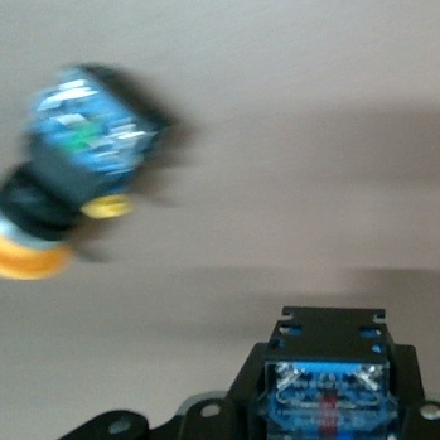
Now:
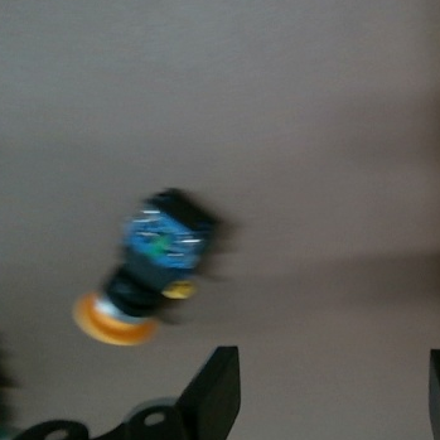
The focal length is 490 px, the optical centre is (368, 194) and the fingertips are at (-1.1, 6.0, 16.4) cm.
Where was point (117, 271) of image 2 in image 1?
[16, 172]
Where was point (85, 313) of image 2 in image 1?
out of view
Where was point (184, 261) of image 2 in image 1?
[119, 162]
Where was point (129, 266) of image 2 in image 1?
[35, 164]
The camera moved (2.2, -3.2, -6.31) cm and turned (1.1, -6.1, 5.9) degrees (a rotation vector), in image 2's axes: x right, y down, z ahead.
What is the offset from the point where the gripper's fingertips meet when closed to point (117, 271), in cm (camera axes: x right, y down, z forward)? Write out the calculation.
In image 1: (16, 172)
Lens distortion: small
Corrected for the turn = (16, 172) rotated by (-1.1, 6.1, -5.9) degrees = (90, 214)
Parallax in y = 214 − 271 = -57 px
Pixels from centre = 214 − 194 = 20 px
Depth = (focal length × move down − pixels from centre × move ahead) ÷ parallax = (490 × (-3.2) − 20 × (-6.31)) ÷ (-57) = (-1568 − (-126.2)) ÷ (-57) = -1441.8 ÷ (-57) = 25.3 cm
Right of the camera = (x − centre x) × depth ÷ focal length = (117 − 368) × 25.3 ÷ 490 = -13.0 cm
Down from the camera = (y − centre y) × depth ÷ focal length = (271 − 194) × 25.3 ÷ 490 = 4.0 cm
From the fingertips = (right, down, depth) − fingertips = (-13.0, 4.0, 25.3) − (-1.1, 6.0, 16.4) = (-11.9, -2.0, 8.9) cm
Between the fingers? no
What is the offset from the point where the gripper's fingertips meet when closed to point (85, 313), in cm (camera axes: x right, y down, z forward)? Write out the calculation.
In image 1: out of view, so can't triangulate
Depth by eye ≈ 24.9 cm
Right of the camera ≈ -14.6 cm
Down from the camera ≈ 6.1 cm
From the fingertips = (right, down, depth) − fingertips = (-14.6, 6.1, 24.9) − (-1.1, 6.0, 16.4) = (-13.5, 0.1, 8.5) cm
Between the fingers? no
